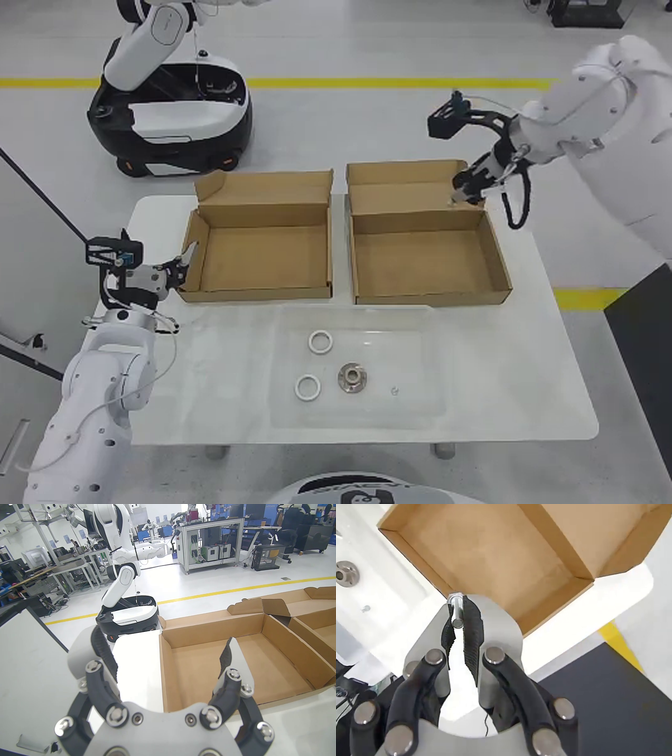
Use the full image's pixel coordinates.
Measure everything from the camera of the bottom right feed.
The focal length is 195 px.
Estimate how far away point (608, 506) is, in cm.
33.5
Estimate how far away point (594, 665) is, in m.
1.072
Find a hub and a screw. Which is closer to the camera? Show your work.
Hub: pixel (344, 574), depth ~ 38.9 cm
Screw: pixel (365, 609), depth ~ 43.3 cm
Compare the depths: 38.9 < 43.3
Answer: hub
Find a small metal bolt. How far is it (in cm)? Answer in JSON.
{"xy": [458, 611], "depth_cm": 12.5}
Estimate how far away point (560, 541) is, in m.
0.324
